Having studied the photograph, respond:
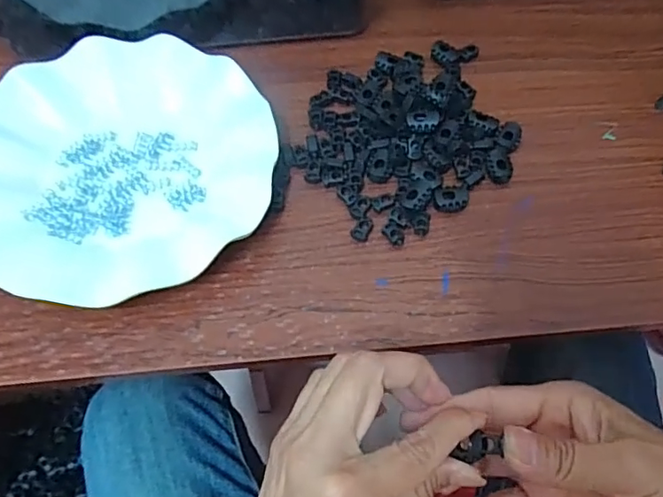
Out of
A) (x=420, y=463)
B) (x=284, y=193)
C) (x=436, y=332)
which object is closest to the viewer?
(x=420, y=463)

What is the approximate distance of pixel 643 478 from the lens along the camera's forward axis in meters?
0.211

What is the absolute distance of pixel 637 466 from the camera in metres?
0.212

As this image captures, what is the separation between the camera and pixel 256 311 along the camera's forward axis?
32.0 cm

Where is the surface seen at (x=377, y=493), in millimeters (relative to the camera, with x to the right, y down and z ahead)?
(19, 97, 212)

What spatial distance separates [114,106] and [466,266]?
0.252 meters

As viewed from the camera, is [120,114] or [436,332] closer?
[436,332]

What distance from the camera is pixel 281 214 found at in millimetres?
345

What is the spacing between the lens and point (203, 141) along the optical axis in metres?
0.360

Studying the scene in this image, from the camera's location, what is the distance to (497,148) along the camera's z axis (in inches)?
13.60

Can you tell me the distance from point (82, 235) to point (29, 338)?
64 millimetres

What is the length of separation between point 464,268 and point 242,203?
140 mm

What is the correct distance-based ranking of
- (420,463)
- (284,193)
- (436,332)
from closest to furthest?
1. (420,463)
2. (436,332)
3. (284,193)

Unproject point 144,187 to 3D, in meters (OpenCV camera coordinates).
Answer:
(-0.114, -0.038, 0.350)

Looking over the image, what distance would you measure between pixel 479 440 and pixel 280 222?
0.580ft

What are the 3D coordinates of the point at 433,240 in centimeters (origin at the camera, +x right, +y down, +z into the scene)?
(6.5, -0.5, 32.9)

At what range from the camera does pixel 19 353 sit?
1.056 ft

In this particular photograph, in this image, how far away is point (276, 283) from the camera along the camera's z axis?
12.88 inches

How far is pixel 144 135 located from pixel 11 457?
587 millimetres

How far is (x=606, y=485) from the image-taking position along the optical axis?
0.218 metres

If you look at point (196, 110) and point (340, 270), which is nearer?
point (340, 270)

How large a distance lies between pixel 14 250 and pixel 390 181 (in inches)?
8.59

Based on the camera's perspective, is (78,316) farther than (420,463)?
Yes
